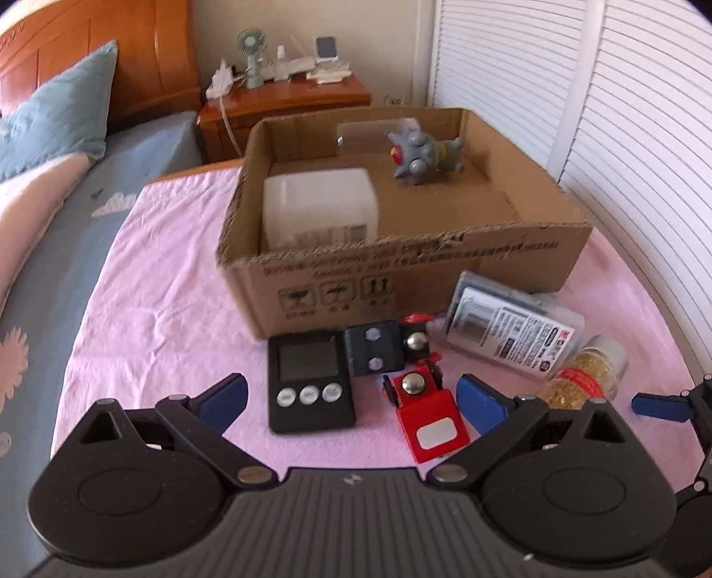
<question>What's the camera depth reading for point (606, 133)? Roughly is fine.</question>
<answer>0.40m</answer>
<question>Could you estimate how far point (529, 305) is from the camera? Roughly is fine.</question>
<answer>0.18m</answer>
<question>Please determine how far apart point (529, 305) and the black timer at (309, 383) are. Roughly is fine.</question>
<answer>0.14m</answer>
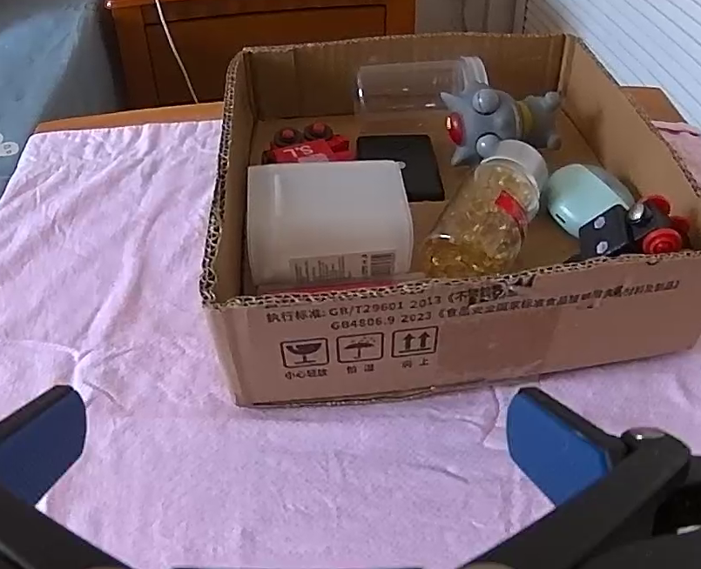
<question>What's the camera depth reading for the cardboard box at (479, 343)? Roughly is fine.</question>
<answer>0.29m</answer>
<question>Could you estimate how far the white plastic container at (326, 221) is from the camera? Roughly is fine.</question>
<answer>0.32m</answer>
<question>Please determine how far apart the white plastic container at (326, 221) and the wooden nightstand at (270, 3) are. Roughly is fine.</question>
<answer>0.72m</answer>
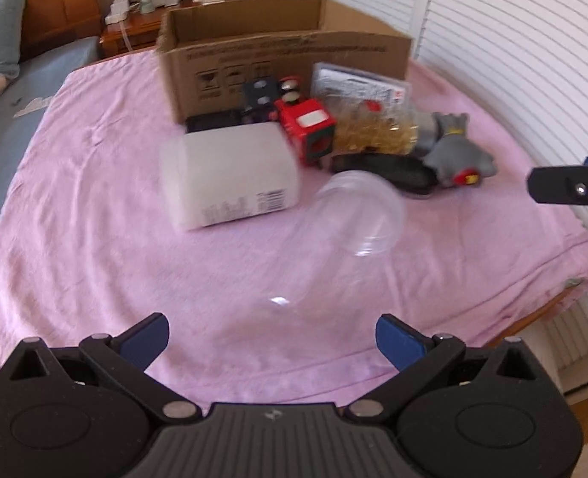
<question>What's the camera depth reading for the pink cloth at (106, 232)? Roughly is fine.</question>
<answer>0.20m</answer>
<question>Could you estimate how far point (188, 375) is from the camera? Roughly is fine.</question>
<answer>0.15m</answer>
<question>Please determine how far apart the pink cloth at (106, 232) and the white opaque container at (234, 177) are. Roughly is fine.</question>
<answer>0.10m</answer>
